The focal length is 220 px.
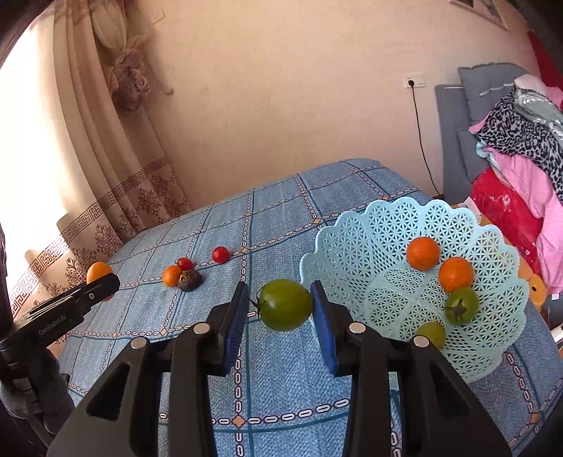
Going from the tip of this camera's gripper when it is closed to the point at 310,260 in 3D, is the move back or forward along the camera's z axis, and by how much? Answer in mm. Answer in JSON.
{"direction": "forward", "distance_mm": 67}

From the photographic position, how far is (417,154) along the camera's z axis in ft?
3.724

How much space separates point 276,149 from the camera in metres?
1.131

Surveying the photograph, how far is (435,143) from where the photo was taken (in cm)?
108.3

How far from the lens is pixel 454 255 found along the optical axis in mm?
184

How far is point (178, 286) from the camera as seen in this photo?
1.024 feet

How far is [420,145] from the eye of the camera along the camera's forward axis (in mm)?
1100

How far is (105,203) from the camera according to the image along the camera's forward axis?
59.8cm

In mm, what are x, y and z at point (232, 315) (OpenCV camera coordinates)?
(-20, 35, 84)

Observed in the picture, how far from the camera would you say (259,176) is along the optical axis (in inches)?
47.63

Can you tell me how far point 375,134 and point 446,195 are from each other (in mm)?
753

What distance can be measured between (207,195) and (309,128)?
2.337 ft

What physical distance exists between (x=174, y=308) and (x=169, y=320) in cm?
2.3

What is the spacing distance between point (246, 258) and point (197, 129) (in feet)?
3.333

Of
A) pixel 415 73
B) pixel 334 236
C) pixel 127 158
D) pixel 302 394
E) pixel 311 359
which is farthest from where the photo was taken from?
pixel 415 73

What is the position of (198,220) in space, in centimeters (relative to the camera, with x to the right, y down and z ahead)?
(-20.9, -3.0, 53.1)

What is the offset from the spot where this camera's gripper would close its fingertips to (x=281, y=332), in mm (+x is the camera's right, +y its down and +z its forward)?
(0, 70, 82)

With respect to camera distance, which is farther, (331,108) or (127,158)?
(331,108)

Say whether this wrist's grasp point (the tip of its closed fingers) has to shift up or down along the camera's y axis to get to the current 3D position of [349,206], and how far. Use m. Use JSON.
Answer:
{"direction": "up", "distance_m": 0.080}

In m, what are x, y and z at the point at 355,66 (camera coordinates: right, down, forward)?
(0.416, -0.907, 0.870)

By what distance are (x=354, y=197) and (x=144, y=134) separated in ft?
3.734

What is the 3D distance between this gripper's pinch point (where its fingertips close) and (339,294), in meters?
0.089

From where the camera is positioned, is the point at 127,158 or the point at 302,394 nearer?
the point at 302,394

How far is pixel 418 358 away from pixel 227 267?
31.0 cm

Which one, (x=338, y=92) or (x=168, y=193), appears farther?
(x=168, y=193)

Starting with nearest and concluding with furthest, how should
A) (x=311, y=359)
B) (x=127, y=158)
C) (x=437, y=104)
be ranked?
(x=311, y=359) → (x=127, y=158) → (x=437, y=104)

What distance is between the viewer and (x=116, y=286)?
0.155m
